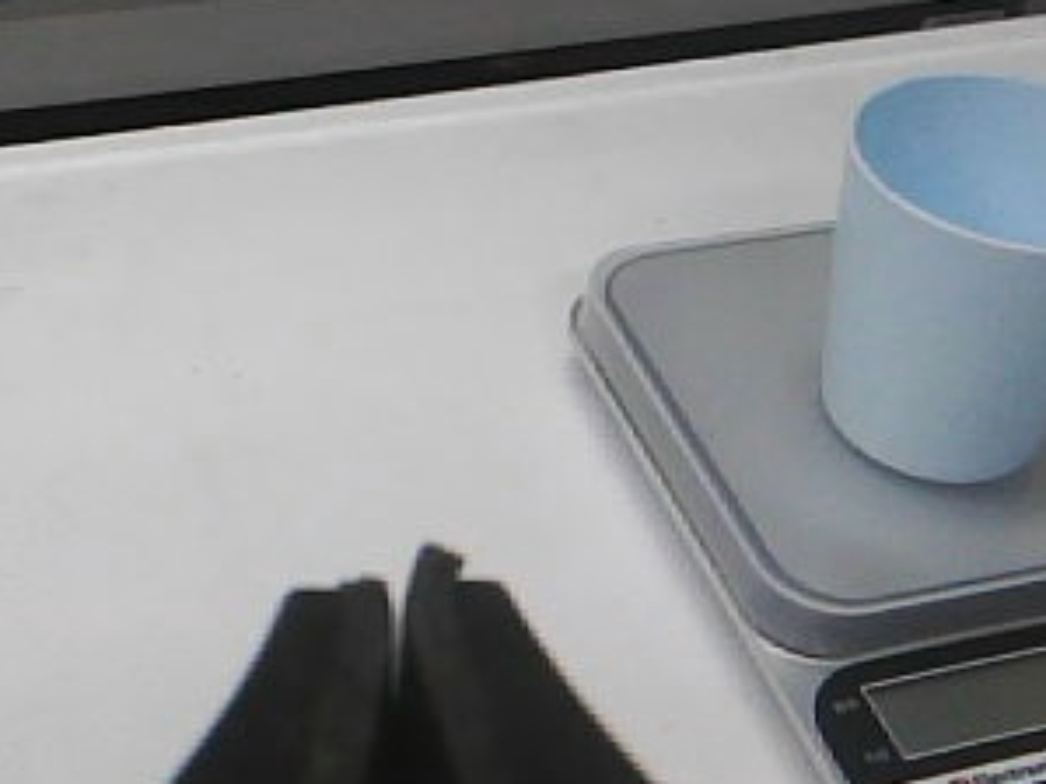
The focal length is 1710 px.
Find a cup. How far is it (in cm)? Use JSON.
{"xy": [1005, 211], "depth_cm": 44.2}
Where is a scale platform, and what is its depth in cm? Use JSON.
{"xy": [1037, 659], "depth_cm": 41.2}
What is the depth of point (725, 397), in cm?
45.9
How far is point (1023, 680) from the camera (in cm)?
40.6
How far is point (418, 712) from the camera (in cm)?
10.6
